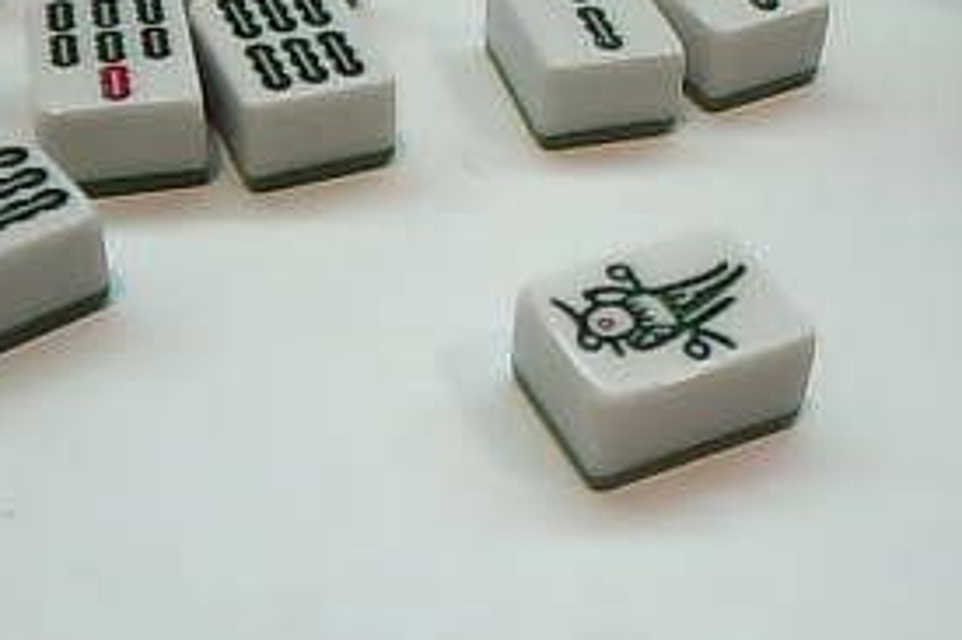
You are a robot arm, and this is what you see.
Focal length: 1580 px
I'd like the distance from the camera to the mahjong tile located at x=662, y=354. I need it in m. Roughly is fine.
That's 0.26 metres.

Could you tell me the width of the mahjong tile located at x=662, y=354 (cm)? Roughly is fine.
The mahjong tile located at x=662, y=354: about 5 centimetres.

